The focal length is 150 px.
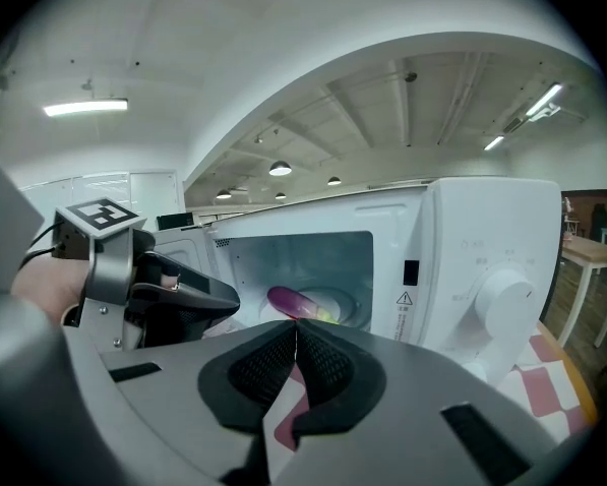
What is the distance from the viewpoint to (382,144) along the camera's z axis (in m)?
4.392

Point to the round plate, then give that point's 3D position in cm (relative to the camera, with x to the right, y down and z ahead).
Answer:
(338,306), at (7.3, 13.3, 30.2)

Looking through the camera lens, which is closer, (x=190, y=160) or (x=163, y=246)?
(x=163, y=246)

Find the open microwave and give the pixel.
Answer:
[482,260]

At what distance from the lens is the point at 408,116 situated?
2800 millimetres

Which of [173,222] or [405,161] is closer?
[173,222]

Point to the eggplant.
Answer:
[298, 302]

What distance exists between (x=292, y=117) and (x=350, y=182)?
3046 millimetres

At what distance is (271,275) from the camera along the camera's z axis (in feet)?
1.422

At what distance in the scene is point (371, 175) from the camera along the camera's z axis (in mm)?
4830

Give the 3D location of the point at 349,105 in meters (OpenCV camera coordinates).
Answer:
(1.088, -3.212, 2.774)

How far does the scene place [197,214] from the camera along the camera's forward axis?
4711 millimetres

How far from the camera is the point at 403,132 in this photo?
3620 mm

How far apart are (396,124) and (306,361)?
5.404 m

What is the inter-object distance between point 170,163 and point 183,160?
286mm

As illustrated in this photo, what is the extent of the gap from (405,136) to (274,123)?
4.035 m

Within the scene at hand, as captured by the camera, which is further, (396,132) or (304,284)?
(396,132)

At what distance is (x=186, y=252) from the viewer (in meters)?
0.237

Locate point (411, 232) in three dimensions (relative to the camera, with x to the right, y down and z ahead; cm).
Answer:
(8.4, -0.8, 10.6)

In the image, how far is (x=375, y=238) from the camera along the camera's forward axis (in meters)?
0.123
